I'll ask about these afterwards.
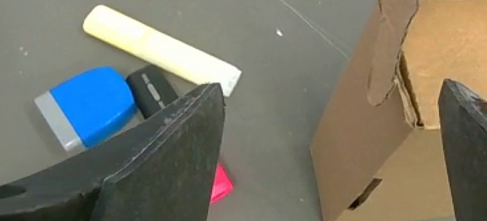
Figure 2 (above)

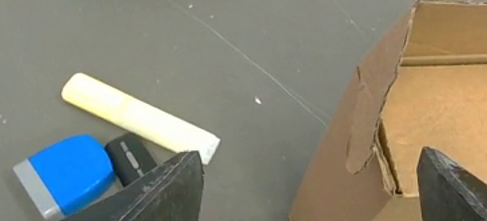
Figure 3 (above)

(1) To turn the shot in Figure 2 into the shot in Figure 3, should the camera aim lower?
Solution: No
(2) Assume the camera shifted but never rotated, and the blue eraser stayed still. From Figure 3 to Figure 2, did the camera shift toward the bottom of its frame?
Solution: Yes
